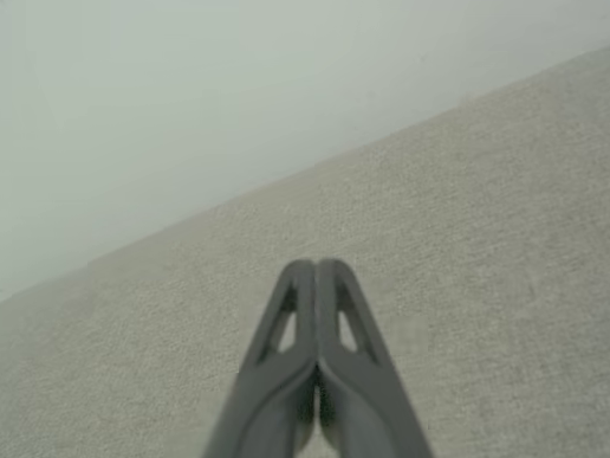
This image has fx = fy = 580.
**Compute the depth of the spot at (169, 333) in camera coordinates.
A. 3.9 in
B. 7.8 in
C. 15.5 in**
C. 15.5 in

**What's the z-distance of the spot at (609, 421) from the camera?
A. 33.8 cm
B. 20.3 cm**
B. 20.3 cm

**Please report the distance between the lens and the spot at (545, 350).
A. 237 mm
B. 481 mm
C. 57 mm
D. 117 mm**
A. 237 mm

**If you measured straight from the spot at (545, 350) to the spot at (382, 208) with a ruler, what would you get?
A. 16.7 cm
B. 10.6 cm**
A. 16.7 cm

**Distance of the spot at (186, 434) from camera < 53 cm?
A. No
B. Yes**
B. Yes

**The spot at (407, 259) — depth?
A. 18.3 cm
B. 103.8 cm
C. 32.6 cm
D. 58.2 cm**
C. 32.6 cm

